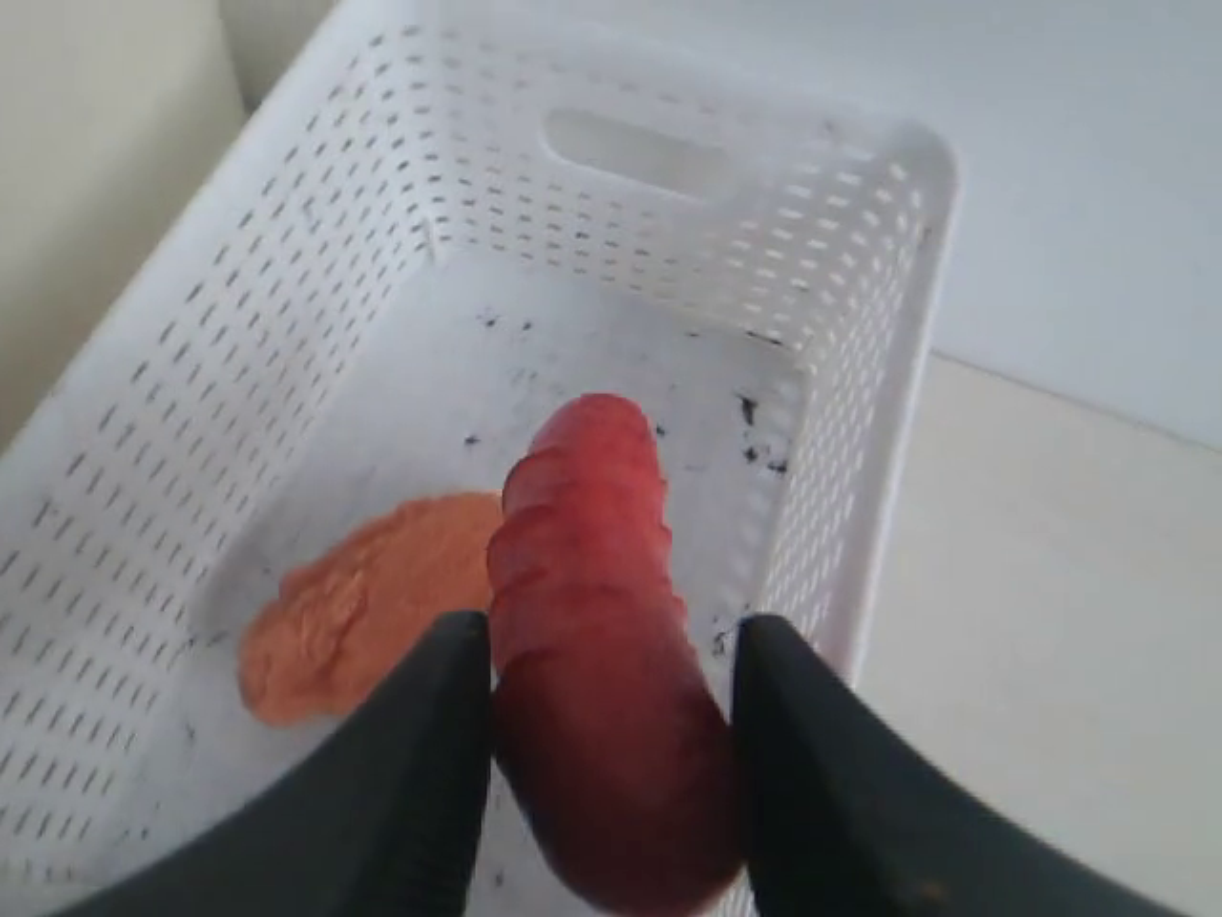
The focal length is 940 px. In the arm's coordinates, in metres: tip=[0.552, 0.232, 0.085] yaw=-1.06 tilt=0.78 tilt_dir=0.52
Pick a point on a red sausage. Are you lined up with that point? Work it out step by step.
Red sausage: pixel (587, 554)
Spot straight below the gripper: (618, 684)
Gap right in the image ≈ -0.004 m
Gap up in the image ≈ 0.014 m
Image right, in the arm's axes = (cos(yaw), sin(yaw)) = (cos(-1.06), sin(-1.06)) = (0.489, -0.872)
Image up, in the arm's axes = (-sin(yaw), cos(yaw)) = (0.872, 0.489)
Move = gap right × image right + gap up × image up = -0.004 × (0.489, -0.872) + 0.014 × (0.872, 0.489) = (0.010, 0.010) m
New position = tip + move = (0.552, 0.232) + (0.010, 0.010) = (0.562, 0.242) m
Distance to move = √(0.010² + 0.010²) = 0.014 m
Lined up (within 0.02 m)? 0.014 < 0.02, so yes
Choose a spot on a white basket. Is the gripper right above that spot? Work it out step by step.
White basket: pixel (881, 266)
Spot straight below the gripper: (618, 684)
Gap right in the image ≈ 0.064 m
Gap up in the image ≈ 0.105 m
Image right, in the arm's axes = (cos(yaw), sin(yaw)) = (cos(-1.06), sin(-1.06)) = (0.489, -0.872)
Image up, in the arm's axes = (-sin(yaw), cos(yaw)) = (0.872, 0.489)
Move = gap right × image right + gap up × image up = 0.064 × (0.489, -0.872) + 0.105 × (0.872, 0.489) = (0.123, -0.004) m
New position = tip + move = (0.552, 0.232) + (0.123, -0.004) = (0.675, 0.228) m
Distance to move = √(0.123² + (-0.004)²) = 0.123 m
Lined up (within 0.02 m)? 0.123 ≥ 0.02, so no
